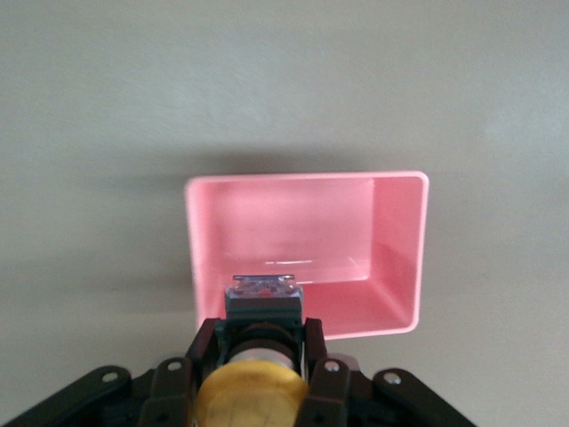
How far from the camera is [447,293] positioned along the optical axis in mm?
313

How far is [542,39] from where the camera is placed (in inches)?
10.75

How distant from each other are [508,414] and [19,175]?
494 millimetres

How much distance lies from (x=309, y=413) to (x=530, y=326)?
0.34 metres

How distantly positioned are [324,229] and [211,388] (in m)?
0.19

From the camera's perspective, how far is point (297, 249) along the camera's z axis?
11.12 inches

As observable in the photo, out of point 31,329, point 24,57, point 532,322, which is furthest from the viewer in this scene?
point 532,322

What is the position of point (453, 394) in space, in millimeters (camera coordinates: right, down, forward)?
(166, 178, 338)

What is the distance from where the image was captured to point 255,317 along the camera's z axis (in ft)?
0.48

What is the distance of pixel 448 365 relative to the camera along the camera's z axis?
330mm

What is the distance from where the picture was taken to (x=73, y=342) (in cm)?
27.6

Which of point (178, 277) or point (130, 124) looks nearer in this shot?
point (130, 124)

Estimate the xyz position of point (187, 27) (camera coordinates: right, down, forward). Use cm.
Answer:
(-6.9, -13.1, 23.8)

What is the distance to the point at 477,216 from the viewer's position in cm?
30.0

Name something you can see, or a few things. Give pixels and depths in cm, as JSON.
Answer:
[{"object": "pink box", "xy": [356, 239], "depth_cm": 28.8}, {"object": "yellow button", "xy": [254, 388], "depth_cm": 10.8}]

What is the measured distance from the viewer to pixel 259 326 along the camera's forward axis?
0.458 ft

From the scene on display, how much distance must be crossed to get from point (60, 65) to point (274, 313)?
0.22 m

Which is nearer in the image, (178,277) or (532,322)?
(178,277)
